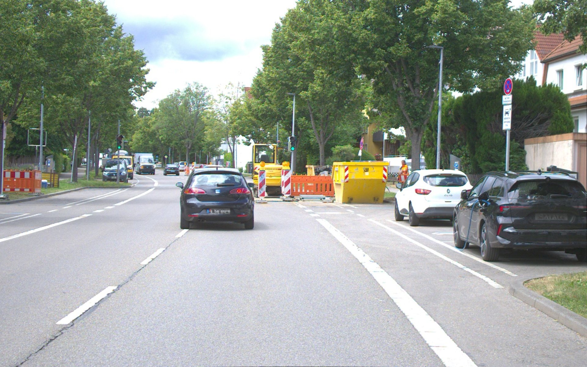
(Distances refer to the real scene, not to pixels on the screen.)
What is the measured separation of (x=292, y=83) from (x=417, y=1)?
30.1 m

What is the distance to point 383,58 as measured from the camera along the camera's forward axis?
40823 millimetres

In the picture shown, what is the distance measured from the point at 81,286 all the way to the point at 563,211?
729cm

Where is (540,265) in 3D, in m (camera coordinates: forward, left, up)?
(16.45, -3.90, -1.34)

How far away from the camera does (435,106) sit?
42.5 metres

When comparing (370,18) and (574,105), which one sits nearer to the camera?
(370,18)

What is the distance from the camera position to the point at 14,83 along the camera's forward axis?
38351 mm

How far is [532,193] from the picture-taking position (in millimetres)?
16171

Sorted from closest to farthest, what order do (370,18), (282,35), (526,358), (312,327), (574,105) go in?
(526,358), (312,327), (370,18), (574,105), (282,35)

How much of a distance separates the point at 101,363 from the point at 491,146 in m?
36.8

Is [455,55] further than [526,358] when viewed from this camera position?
Yes

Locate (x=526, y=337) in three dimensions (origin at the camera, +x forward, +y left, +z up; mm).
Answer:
(9478, -2120, -1420)

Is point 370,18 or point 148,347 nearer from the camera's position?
point 148,347

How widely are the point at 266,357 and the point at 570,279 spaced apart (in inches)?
250

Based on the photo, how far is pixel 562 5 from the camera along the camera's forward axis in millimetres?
20078

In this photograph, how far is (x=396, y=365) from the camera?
26.8 feet

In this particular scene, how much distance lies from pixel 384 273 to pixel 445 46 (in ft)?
101

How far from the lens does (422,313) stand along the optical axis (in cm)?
1091

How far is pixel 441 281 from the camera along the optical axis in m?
14.0

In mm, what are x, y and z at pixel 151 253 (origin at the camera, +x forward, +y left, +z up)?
(17979, 2412, -1263)

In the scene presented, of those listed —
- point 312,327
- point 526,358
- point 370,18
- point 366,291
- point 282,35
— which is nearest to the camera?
point 526,358

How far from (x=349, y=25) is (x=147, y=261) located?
24.6m

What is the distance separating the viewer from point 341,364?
8.20 meters
